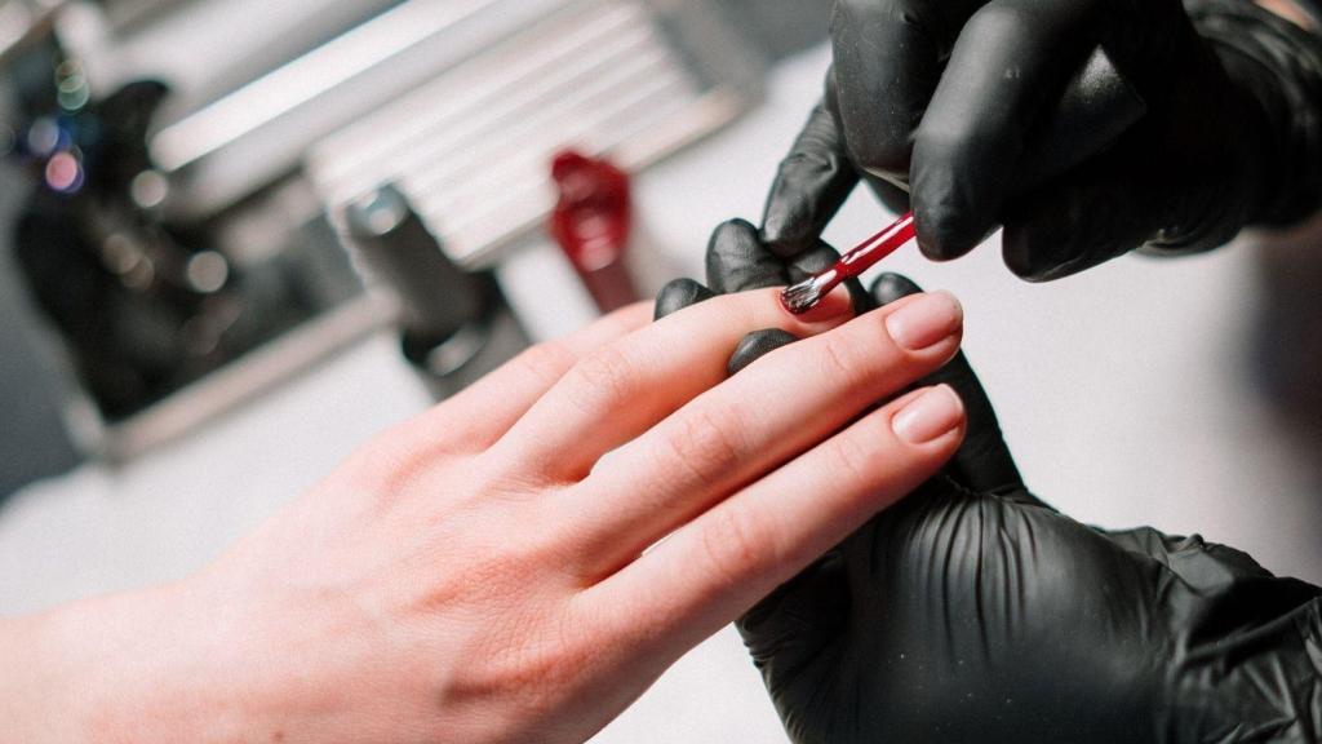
<question>What's the span of the nail polish brush at pixel (x=1050, y=158) along its longest direction? Measure in cm. Tell me briefly.</question>
<answer>About 7.3 centimeters.</answer>
<question>Please tell me the depth of the nail polish brush at pixel (x=1050, y=158) as seen from the camera. Measure in cm. Tell me briefly.</question>
<answer>Depth: 28.3 centimeters.</answer>
